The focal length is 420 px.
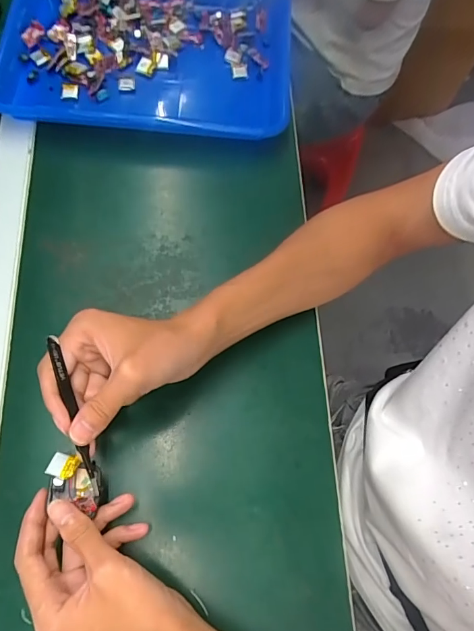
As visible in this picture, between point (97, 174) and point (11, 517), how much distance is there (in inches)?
14.90

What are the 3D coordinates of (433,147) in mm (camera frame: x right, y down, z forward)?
(642, -534, 1661)

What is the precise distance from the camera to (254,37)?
0.607 meters

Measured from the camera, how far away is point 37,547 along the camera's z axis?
251 mm

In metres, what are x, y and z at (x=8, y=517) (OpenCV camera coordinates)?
(-0.192, 0.170, 0.310)

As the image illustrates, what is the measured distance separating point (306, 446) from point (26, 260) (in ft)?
1.096

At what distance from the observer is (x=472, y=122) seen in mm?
1632

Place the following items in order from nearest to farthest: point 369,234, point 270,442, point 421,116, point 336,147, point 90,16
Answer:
point 270,442 < point 369,234 < point 90,16 < point 336,147 < point 421,116

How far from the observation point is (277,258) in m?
0.400

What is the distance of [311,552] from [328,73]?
2.695 feet

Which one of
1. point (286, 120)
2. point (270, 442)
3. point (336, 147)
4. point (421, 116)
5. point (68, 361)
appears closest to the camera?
point (68, 361)

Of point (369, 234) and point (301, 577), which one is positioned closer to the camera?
point (301, 577)

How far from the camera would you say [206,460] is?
355 millimetres

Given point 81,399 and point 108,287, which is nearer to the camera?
point 81,399

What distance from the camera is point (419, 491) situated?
361mm

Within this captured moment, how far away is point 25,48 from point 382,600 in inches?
29.88

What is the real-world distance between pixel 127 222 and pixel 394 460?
1.188ft

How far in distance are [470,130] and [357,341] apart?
2.862 feet

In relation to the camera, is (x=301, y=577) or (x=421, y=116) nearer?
(x=301, y=577)

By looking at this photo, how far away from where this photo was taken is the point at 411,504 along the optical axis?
1.147ft

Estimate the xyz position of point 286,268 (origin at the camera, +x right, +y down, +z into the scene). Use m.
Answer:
(0.041, -0.036, 0.395)

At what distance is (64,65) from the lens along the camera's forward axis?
21.35 inches

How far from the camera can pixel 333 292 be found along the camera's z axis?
0.423 metres
